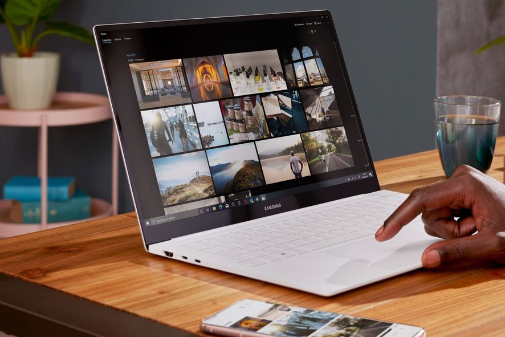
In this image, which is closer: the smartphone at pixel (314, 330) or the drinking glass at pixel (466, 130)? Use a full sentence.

In the comparison between the smartphone at pixel (314, 330) and the drinking glass at pixel (466, 130), the closer to the camera is the smartphone.

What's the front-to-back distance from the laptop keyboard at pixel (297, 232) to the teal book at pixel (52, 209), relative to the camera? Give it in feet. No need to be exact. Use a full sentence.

The additional distance from the camera to the teal book at pixel (52, 209), beyond the laptop keyboard at pixel (297, 232), is 4 ft.

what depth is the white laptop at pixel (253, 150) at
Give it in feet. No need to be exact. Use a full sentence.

Seen from the camera, the white laptop at pixel (253, 150) lies at a depth of 4 ft.

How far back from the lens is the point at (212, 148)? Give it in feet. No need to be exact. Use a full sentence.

The estimated depth of the point at (212, 148) from the camera is 4 ft.

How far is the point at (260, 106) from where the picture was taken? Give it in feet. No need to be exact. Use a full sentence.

The z-distance from the camera to the point at (260, 106) is 4 ft.

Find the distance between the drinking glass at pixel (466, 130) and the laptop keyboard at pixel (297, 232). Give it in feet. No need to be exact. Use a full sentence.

The real-world distance between the drinking glass at pixel (466, 130) and the laptop keyboard at pixel (297, 232) is approximately 1 ft.

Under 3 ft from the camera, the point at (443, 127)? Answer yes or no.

no

